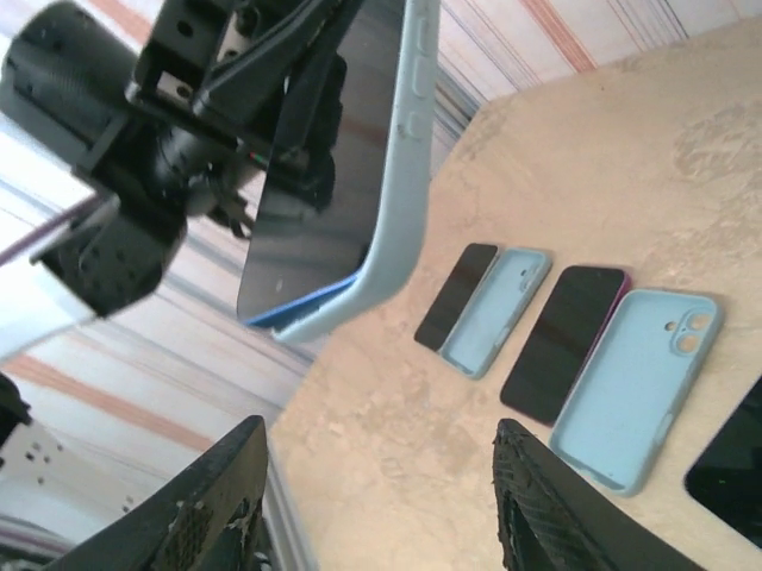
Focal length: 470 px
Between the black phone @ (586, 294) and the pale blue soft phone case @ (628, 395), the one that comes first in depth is the pale blue soft phone case.
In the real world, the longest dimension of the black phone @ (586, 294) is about 14.5 cm.
